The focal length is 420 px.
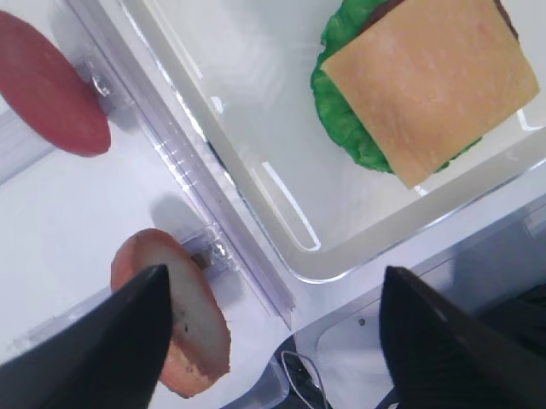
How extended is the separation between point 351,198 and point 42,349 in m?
0.235

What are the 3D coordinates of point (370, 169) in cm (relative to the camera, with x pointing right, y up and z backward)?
(6.2, 1.1, -26.7)

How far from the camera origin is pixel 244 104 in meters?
0.268

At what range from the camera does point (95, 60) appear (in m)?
0.255

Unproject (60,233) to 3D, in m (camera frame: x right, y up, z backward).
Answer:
(-0.143, -0.032, -0.282)

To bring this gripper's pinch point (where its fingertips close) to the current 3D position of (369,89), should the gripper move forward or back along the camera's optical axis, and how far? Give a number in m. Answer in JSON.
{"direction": "forward", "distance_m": 0.100}

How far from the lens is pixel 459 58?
0.717 ft

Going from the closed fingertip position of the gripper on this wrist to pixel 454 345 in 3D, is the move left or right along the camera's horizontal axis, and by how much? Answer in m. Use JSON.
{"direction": "right", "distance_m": 0.032}

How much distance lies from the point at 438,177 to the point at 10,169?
0.281 meters

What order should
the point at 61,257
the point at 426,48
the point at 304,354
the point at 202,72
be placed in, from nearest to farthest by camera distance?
the point at 426,48
the point at 202,72
the point at 61,257
the point at 304,354

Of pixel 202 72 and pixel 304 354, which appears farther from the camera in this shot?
pixel 304 354

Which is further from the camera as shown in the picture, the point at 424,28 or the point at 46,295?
the point at 46,295

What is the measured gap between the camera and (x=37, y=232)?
281mm

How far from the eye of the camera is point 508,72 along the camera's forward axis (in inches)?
8.75

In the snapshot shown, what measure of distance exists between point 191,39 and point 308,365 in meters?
0.252

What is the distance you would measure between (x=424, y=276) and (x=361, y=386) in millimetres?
103

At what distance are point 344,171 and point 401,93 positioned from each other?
0.076 metres

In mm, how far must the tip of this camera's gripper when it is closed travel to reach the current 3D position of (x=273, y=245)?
168

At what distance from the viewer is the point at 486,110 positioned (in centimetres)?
22.6

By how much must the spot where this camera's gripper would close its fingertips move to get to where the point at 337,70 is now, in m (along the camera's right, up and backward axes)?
(0.032, 0.089, -0.099)

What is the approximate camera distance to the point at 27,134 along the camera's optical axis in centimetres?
26.5

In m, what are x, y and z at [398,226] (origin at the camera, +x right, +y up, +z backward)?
(0.086, -0.028, -0.289)

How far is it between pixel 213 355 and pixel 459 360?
0.177m

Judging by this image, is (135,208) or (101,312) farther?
(135,208)

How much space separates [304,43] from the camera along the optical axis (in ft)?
0.856

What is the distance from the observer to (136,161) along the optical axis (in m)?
0.274

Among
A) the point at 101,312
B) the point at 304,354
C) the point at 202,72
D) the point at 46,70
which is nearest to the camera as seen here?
the point at 101,312
